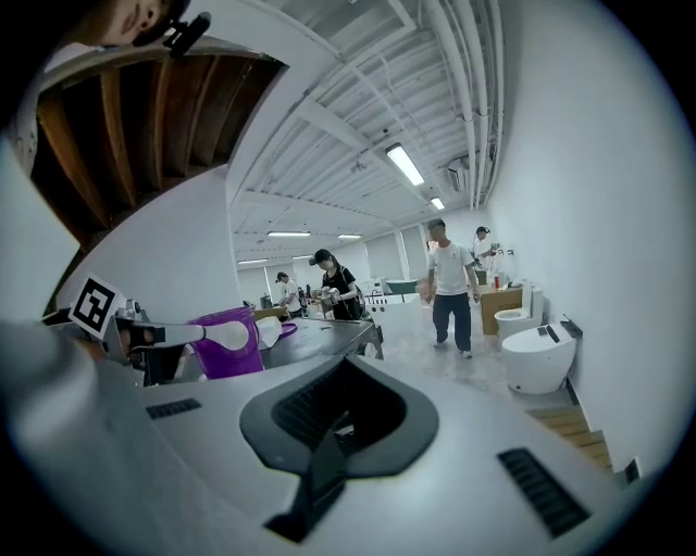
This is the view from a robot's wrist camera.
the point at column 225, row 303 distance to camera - 1.4 m
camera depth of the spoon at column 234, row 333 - 0.2 m
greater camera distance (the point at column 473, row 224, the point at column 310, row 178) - the point at column 473, row 224
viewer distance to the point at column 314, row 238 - 4.4 m
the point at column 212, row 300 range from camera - 1.3 m
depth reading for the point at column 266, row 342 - 0.5 m
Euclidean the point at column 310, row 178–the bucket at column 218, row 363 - 2.7 m
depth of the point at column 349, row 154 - 2.0 m
